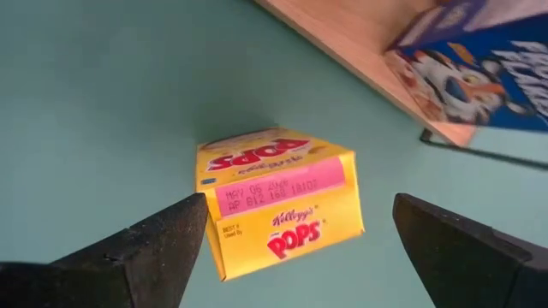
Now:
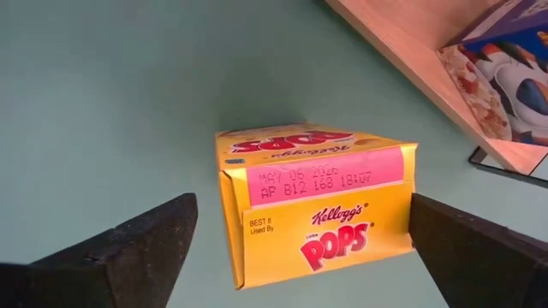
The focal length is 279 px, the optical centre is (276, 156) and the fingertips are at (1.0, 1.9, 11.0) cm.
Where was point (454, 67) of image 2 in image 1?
[395, 67]
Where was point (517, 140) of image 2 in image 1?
[452, 121]
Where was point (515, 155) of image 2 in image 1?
[453, 132]
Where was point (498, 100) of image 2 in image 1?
[432, 92]
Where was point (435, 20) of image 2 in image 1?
[376, 28]
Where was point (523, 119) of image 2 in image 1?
[452, 106]
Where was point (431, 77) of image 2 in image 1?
[377, 75]
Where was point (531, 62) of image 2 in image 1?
[449, 64]
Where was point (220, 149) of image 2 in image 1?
[199, 166]
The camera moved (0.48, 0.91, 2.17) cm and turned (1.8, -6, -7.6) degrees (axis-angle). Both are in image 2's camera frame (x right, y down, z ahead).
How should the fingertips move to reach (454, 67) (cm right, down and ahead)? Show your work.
In image 1: (395, 67)
Lens distortion: small
Without the rotation = (395, 67) rotated by (-1.8, 6, 7.6) degrees = (441, 91)
Shift in y = 91 - 67 = 24 px
Pixels from centre = 91 - 156 = -65 px
Depth = (focal length × move down - pixels from centre × move ahead) / shift = (279 × 0.91 - (-65) × 2.17) / 24 = (253.89 - (-141.05)) / 24 = 394.94 / 24 = 16.5 cm
Right of the camera ≈ 10.7 cm
Down from the camera ≈ -5.4 cm
From the fingertips = (right, down, depth) - fingertips = (10.7, -5.4, 16.5) - (1.0, 1.9, 11.0) = (9.7, -7.3, 5.5) cm
Between the fingers? no
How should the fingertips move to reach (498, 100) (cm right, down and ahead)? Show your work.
In image 1: (432, 92)
Lens distortion: small
Without the rotation = (432, 92) rotated by (-1.8, 6, 7.6) degrees = (479, 122)
Shift in y = 122 - 100 = 22 px
Pixels from centre = 122 - 156 = -34 px
Depth = (focal length × move down - pixels from centre × move ahead) / shift = (279 × 0.91 - (-34) × 2.17) / 22 = (253.89 - (-73.78)) / 22 = 327.67 / 22 = 14.9 cm
Right of the camera ≈ 12.1 cm
Down from the camera ≈ -3.1 cm
From the fingertips = (right, down, depth) - fingertips = (12.1, -3.1, 14.9) - (1.0, 1.9, 11.0) = (11.1, -5.0, 3.9) cm
Between the fingers? no
